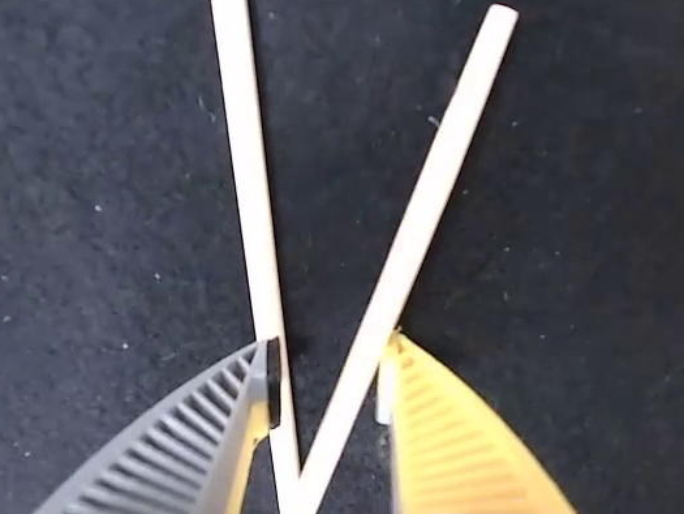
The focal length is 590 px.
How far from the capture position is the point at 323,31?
9.5cm

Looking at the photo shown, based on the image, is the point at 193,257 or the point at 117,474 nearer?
the point at 117,474

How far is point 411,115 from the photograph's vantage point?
0.10 metres

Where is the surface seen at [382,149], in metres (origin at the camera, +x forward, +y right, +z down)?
(0.103, 0.007, -0.018)

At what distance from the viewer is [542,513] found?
8.2cm

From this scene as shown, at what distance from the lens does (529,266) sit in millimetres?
112

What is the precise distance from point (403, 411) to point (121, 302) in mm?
57

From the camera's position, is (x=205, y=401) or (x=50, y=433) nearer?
(x=205, y=401)

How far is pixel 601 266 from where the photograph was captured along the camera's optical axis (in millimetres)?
112

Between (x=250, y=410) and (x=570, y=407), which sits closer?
(x=250, y=410)

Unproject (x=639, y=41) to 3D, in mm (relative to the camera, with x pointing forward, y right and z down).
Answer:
(98, 47, -34)

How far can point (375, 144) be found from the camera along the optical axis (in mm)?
102

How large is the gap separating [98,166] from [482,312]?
2.97 inches

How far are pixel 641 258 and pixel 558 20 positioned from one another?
4.6 centimetres

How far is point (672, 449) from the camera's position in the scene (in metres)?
0.13

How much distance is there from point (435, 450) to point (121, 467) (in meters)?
0.05

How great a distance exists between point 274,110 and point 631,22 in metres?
0.06

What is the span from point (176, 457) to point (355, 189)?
53mm

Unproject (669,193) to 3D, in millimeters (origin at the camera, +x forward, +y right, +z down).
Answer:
(107, 57, -11)

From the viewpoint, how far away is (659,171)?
106 millimetres

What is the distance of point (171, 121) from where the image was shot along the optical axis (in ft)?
0.33
